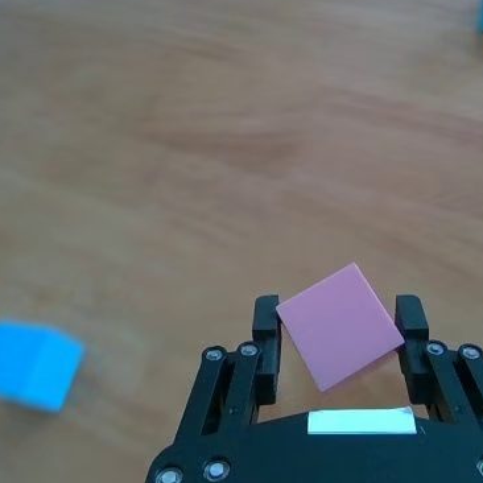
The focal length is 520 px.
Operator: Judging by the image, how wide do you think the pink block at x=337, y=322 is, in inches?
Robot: Roughly 1.2 in
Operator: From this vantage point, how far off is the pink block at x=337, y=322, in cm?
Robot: Roughly 16.5 cm
